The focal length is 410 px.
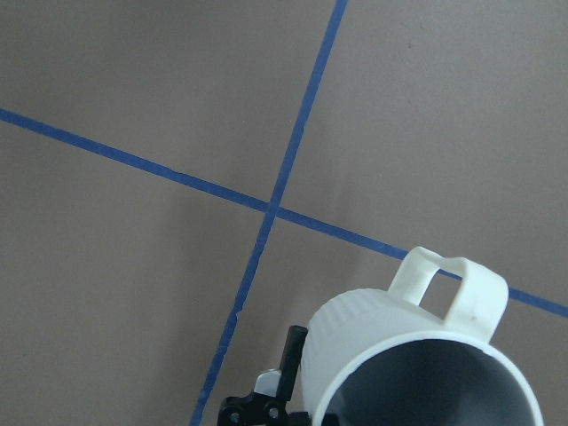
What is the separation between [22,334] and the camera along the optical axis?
0.375 meters

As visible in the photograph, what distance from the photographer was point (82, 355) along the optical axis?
0.379 meters

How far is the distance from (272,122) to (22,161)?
228mm

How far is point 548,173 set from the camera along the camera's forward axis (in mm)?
397

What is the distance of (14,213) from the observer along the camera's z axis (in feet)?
1.218

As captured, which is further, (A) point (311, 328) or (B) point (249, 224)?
(B) point (249, 224)

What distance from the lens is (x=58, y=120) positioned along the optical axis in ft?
1.217

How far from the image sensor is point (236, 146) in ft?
1.247

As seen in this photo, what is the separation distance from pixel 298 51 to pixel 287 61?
1.3 cm

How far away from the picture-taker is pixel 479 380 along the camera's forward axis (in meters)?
0.198

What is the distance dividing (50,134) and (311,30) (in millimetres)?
256

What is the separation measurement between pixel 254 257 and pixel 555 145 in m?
0.308

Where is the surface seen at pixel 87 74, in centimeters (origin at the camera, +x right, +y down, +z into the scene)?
(-17.7, -12.6, 37.1)

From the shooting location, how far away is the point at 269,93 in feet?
1.247

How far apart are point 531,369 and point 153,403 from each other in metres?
0.365

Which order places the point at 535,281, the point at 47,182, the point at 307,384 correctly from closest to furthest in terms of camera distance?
the point at 307,384, the point at 47,182, the point at 535,281

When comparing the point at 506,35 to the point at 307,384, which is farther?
the point at 506,35

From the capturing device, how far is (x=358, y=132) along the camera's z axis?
0.386m

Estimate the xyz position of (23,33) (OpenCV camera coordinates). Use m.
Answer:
(-0.233, -0.163, 0.367)

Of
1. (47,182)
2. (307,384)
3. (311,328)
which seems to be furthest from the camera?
(47,182)

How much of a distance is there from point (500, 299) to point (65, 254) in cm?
35.2

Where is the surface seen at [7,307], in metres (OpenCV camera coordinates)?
(-0.252, 0.084, 0.373)

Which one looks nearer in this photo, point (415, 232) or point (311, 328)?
point (311, 328)
